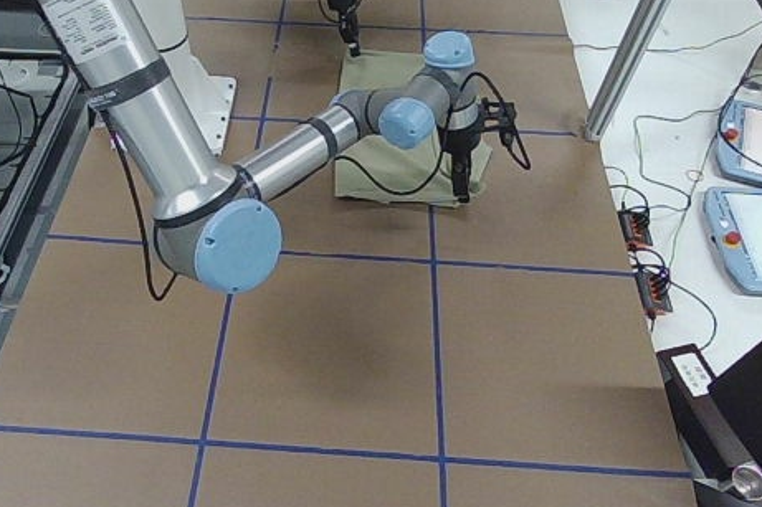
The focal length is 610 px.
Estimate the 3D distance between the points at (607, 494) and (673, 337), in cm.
44.5
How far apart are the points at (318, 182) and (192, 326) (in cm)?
43.5
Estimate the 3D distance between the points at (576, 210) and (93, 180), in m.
1.058
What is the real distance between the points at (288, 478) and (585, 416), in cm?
51.8
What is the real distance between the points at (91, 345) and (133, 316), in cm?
9.1
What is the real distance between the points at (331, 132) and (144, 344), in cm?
51.4
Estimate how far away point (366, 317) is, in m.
1.154
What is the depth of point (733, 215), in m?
1.406
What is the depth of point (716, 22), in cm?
189.4
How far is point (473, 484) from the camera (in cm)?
98.0
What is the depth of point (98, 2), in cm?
60.0
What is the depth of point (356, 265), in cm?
122.7
